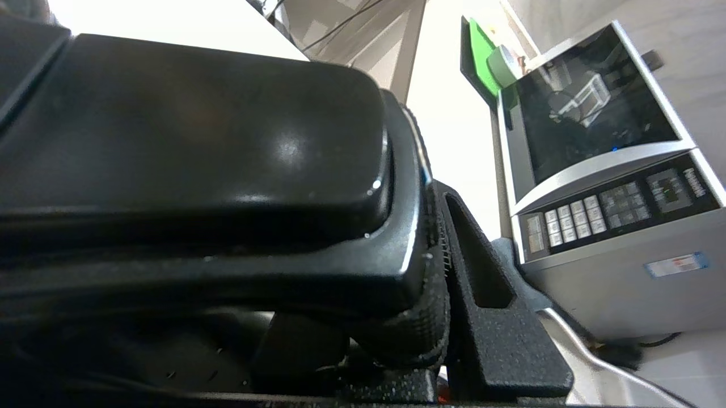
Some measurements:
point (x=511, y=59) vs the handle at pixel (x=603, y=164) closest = The handle at pixel (x=603, y=164)
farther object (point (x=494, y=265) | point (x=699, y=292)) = Point (x=699, y=292)
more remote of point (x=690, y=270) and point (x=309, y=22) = Point (x=309, y=22)
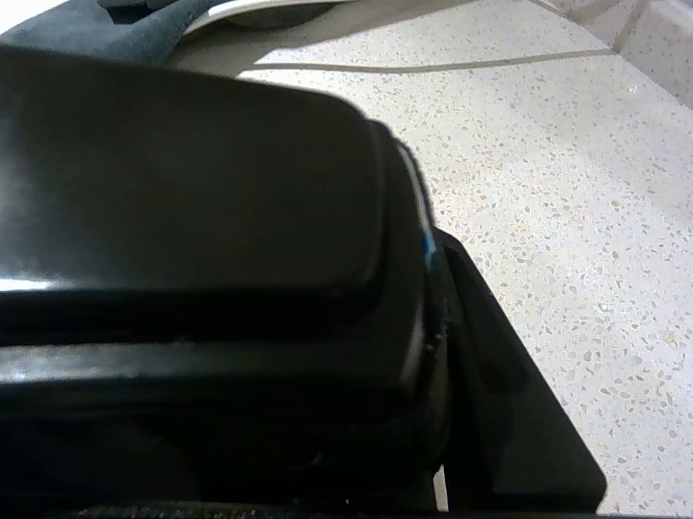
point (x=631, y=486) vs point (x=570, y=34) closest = Point (x=631, y=486)
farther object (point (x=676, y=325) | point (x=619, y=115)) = Point (x=619, y=115)
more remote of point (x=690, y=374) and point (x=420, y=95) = Point (x=420, y=95)
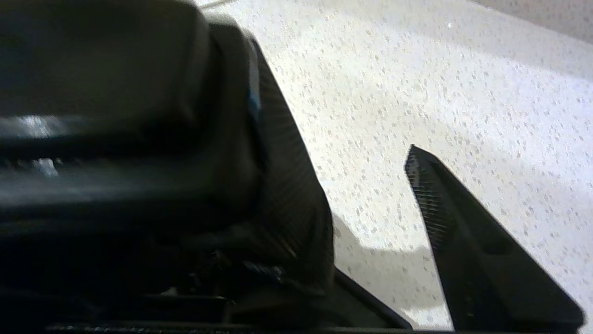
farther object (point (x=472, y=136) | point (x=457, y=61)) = Point (x=457, y=61)
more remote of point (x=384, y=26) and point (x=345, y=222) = Point (x=384, y=26)
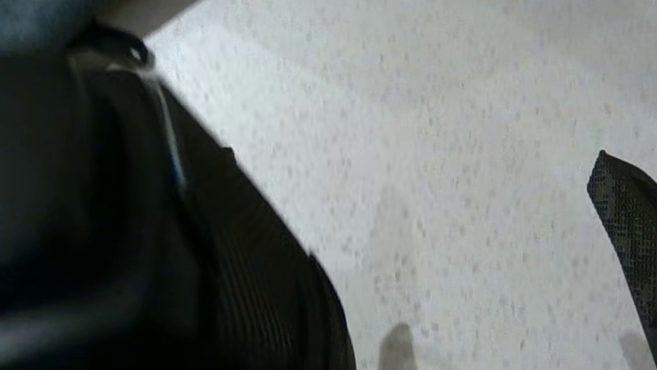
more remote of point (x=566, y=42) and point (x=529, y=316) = Point (x=566, y=42)
